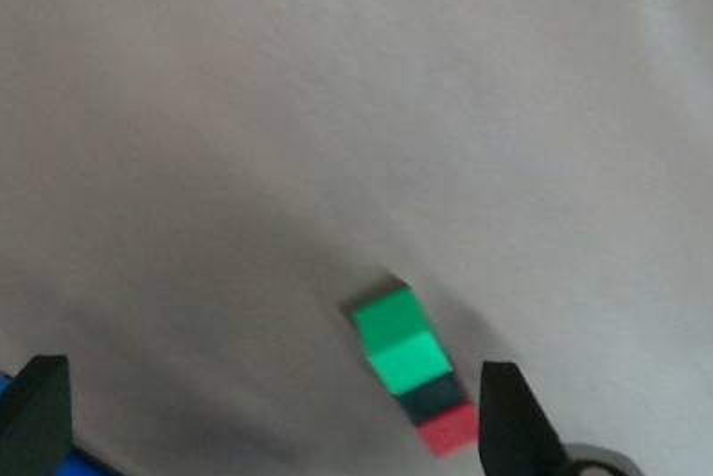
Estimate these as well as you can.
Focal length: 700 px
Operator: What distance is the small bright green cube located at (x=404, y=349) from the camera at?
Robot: 14.2 inches
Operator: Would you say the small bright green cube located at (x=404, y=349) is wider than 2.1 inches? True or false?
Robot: false
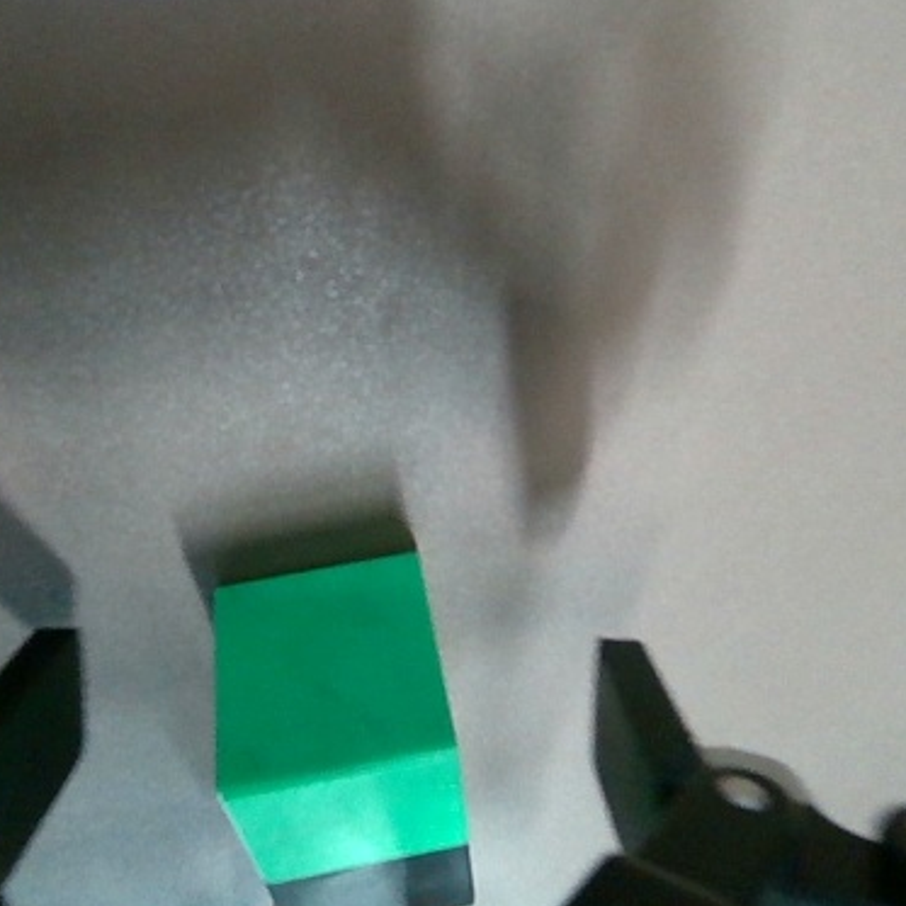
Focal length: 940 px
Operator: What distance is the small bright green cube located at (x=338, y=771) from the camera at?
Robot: 5.1 inches
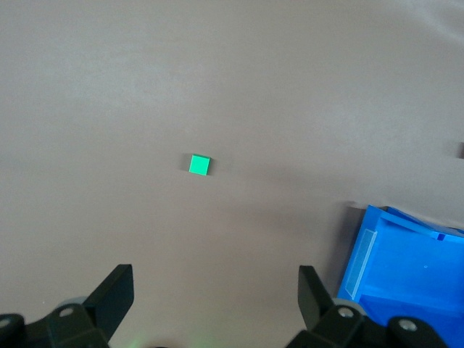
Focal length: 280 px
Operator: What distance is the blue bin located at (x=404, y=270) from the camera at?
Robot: 25.7 inches
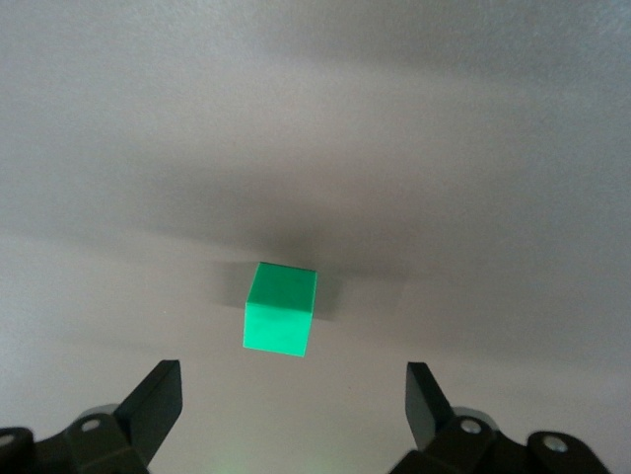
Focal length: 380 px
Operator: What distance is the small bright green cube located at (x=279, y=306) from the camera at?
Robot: 7.8 inches
